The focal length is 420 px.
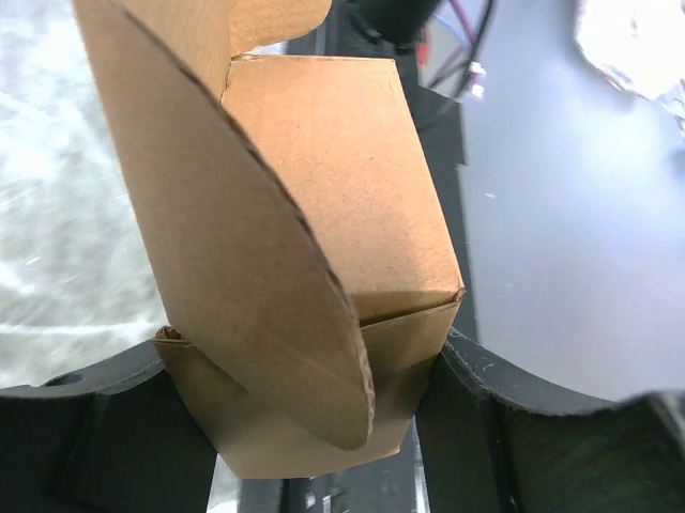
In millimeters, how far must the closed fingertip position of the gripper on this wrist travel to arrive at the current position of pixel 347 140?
61

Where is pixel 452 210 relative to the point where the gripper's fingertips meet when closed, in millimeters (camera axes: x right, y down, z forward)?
(89, -54, 162)

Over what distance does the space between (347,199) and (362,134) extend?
1.11 inches

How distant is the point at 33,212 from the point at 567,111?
47.3cm

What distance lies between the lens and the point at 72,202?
20.8 cm

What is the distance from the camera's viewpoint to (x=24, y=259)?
0.19 m

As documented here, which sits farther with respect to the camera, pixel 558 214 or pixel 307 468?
pixel 558 214

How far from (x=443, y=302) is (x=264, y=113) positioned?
77mm

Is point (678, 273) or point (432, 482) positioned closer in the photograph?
point (432, 482)

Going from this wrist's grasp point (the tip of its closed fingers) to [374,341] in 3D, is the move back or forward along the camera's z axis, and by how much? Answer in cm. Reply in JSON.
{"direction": "back", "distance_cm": 6.1}

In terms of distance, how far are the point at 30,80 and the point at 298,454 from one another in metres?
0.24

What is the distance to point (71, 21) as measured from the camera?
0.798 feet

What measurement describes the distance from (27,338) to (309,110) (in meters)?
0.16

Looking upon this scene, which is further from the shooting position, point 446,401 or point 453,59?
point 453,59

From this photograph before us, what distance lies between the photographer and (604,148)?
442mm

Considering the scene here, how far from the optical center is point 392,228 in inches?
3.67

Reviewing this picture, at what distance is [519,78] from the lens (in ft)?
1.38

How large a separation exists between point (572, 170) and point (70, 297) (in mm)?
418

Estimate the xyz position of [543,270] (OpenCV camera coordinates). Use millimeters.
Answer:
(160, 9, 331)

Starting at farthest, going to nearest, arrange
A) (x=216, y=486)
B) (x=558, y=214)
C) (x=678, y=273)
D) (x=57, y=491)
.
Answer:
(x=678, y=273)
(x=558, y=214)
(x=216, y=486)
(x=57, y=491)

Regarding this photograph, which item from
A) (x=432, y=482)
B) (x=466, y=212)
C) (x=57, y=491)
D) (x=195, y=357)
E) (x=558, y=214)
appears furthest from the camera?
(x=558, y=214)

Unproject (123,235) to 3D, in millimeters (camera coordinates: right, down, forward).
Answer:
(-111, -12, 213)

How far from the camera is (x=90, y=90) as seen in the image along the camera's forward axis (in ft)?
0.76

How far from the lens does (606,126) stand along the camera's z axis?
1.513 ft

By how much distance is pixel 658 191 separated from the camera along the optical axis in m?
0.46

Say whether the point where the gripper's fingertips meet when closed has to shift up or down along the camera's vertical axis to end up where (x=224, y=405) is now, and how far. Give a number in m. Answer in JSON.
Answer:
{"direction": "down", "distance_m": 0.019}

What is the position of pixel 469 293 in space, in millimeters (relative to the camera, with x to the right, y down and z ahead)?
(89, 24, 291)
